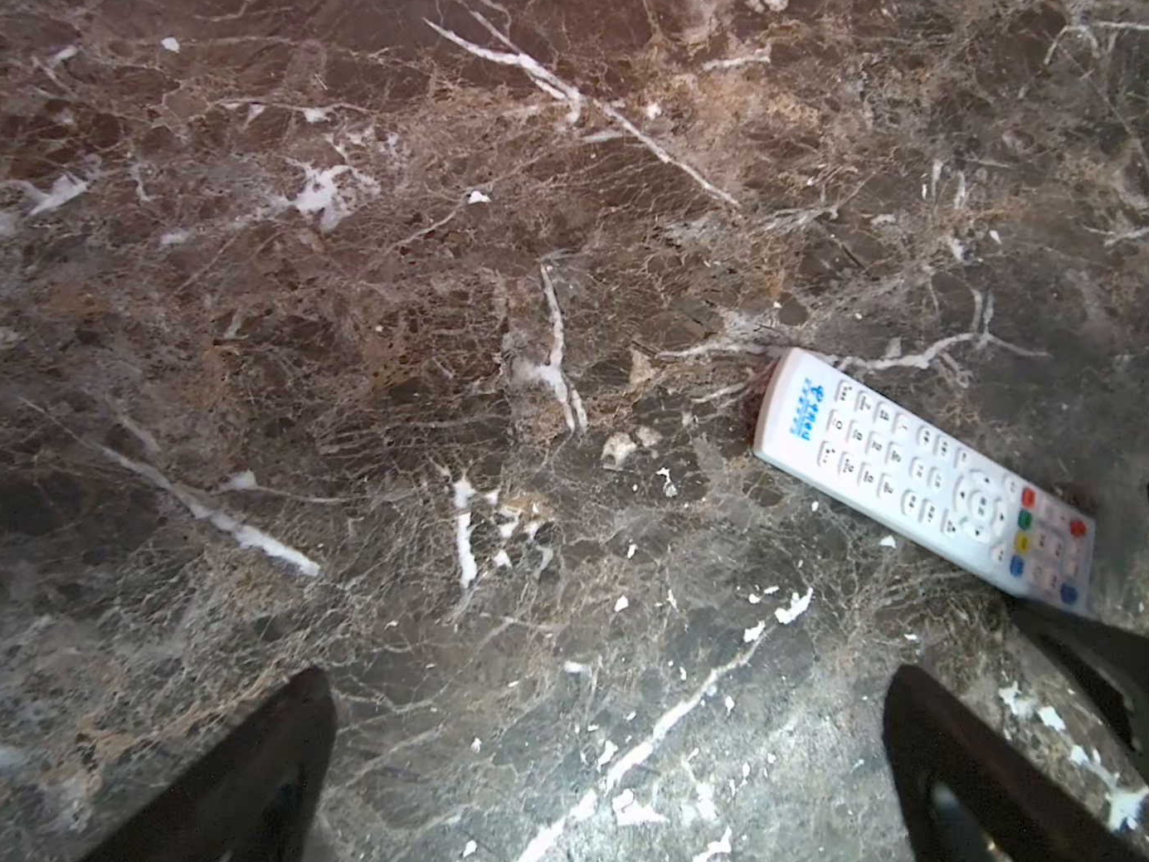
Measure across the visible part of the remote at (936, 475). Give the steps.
True size ≈ 5.2 cm
Edges: (905, 535), (956, 440)
Size in pixels = √((956 − 905)² + (535 − 440)²) = 108 px
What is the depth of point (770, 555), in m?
0.250
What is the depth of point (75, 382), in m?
0.201
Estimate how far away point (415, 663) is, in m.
0.208
